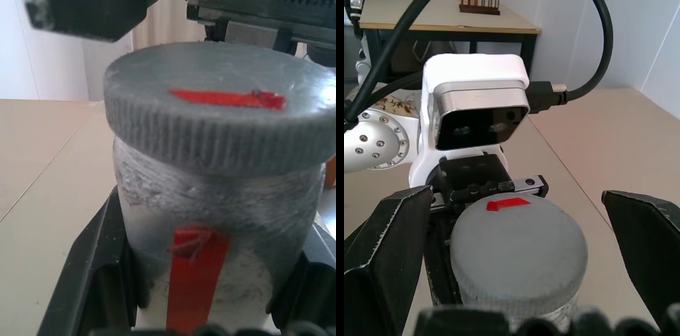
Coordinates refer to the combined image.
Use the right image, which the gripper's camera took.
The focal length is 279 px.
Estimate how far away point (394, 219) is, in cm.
6.9
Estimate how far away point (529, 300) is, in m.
0.08
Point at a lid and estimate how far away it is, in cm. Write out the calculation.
Position in the image: (518, 245)
Edges: (450, 237), (582, 278)
Span in pixels = √((582 − 450)² + (278 − 237)²) = 138 px
Real span ≈ 4.6 cm
Distance = focal length × real span ÷ span in pixels = 279 × 4.6 ÷ 138 = 9.3 cm
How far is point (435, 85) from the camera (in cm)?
11.0
